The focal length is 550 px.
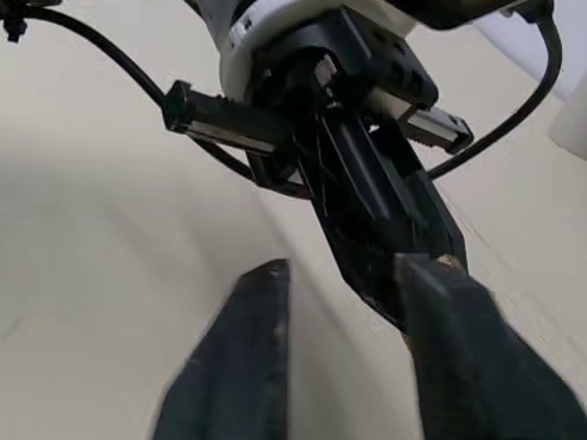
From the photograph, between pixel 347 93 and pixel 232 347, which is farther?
pixel 347 93

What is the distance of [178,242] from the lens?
0.332 meters

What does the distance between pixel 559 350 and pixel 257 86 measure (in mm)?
297

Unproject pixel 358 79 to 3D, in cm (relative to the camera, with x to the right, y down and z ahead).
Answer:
(2.1, -4.4, 17.2)

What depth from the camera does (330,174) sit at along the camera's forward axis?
17.4cm

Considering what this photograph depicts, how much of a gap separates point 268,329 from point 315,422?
0.690ft

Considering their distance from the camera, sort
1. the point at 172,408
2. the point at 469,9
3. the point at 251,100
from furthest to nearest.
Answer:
the point at 251,100 → the point at 469,9 → the point at 172,408

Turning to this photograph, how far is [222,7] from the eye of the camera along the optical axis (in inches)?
8.73

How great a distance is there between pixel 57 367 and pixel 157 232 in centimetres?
10.8

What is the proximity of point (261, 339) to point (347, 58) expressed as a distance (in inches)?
4.86

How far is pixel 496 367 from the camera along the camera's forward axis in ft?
0.217

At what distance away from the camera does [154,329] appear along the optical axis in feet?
0.913

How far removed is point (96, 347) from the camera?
260 millimetres

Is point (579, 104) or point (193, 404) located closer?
point (193, 404)

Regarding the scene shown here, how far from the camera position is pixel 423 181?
0.186m

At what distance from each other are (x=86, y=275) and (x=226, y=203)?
11.4 centimetres

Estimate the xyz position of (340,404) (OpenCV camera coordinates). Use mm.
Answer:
(25, 95, 277)

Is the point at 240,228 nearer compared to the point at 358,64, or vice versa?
the point at 358,64

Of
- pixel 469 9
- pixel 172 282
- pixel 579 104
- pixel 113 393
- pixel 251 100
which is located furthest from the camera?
pixel 579 104

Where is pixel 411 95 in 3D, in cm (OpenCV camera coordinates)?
(4.0, -4.2, 18.5)

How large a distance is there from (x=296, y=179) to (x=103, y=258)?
15.2 centimetres

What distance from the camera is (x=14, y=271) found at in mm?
279

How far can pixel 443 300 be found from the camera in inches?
3.04
